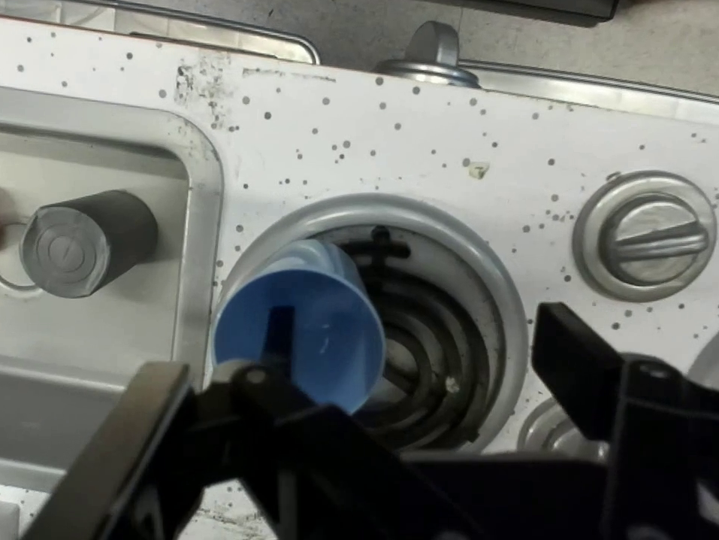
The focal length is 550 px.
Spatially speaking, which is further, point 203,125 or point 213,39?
point 213,39

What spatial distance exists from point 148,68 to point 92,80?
0.02 metres

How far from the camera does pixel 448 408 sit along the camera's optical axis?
219 mm

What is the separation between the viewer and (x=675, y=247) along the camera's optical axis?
0.21 m

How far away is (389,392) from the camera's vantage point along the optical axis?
22.2 centimetres

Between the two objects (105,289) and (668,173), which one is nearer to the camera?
(668,173)

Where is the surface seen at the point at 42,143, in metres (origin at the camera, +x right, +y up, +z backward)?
(-0.169, 0.067, -0.284)

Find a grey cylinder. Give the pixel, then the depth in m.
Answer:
(90,243), 0.235 m

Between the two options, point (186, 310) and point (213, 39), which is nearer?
point (186, 310)

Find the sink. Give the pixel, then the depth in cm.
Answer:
[206, 225], 22.4 cm

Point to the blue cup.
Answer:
(330, 329)

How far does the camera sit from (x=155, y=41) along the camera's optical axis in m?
0.21

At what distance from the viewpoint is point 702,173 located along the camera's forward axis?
0.22 metres

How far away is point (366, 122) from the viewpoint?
0.22 meters

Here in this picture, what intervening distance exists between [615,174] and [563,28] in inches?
23.68

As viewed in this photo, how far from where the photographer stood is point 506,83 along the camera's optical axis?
0.33m

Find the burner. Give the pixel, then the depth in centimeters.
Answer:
(511, 338), 22.2 centimeters

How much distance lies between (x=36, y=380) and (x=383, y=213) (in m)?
0.24

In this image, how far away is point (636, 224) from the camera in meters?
0.21

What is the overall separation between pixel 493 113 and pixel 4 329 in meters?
0.29

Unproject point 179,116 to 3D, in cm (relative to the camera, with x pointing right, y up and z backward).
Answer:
(-7.2, 6.1, -21.6)
